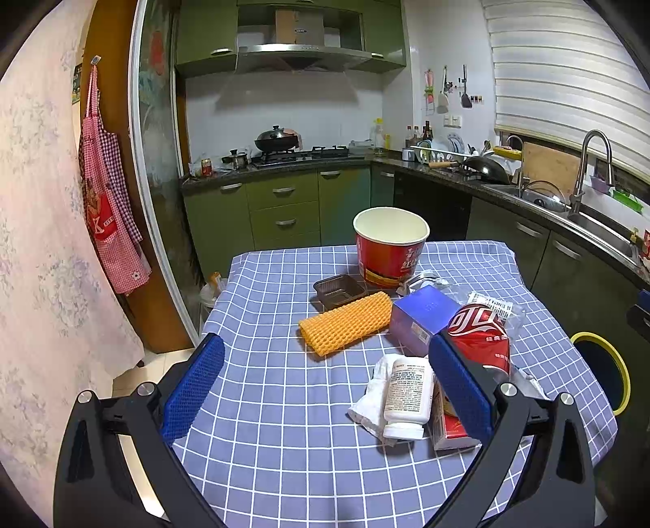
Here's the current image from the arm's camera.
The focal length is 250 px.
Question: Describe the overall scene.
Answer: This is a kitchen with green cabinets, dark countertops, a gas stove and a sink beneath a window with a pale blind. In the foreground, a table with a checked cloth holds an assortment of household items and packaging. Two dark gripper fingers with blue pads reach in from the bottom of the view.

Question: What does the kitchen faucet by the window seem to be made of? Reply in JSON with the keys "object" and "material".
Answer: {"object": "kitchen faucet", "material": "metal"}

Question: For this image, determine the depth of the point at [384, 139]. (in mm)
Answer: 2063 millimetres

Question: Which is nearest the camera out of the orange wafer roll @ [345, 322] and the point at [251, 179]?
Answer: the orange wafer roll @ [345, 322]

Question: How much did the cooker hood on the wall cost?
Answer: Can't tell from the photo.

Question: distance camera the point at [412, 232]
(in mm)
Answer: 421 millimetres

